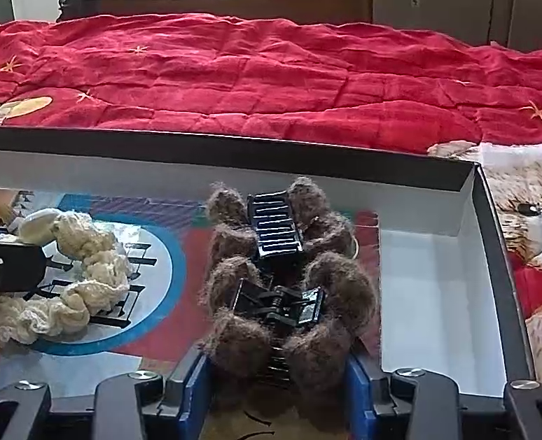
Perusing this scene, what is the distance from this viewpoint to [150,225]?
0.776ft

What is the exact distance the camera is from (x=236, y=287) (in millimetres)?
142

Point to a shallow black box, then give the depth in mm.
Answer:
(491,231), 187 mm

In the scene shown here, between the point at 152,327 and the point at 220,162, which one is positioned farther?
the point at 220,162

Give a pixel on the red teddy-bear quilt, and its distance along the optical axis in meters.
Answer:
[282, 91], 0.372 meters

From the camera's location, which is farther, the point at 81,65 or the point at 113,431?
the point at 81,65

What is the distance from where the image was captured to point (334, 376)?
12.3 cm

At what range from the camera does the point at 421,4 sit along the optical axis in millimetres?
1205

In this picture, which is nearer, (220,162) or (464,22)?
(220,162)

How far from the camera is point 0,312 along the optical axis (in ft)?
0.574

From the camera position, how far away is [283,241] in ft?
0.540

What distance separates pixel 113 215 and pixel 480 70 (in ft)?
1.113

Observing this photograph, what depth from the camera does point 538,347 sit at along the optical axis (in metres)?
0.181

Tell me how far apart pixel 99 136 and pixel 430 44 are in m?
0.347

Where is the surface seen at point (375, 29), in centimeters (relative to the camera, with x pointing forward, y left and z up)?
(48.5, -10.3, 18.8)

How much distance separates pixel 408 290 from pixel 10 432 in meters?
0.165

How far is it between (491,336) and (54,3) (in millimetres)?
2087

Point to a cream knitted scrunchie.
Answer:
[71,273]

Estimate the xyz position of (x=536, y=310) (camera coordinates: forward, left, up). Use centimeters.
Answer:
(19.7, -11.1, -3.8)

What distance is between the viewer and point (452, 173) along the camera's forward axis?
0.224 m
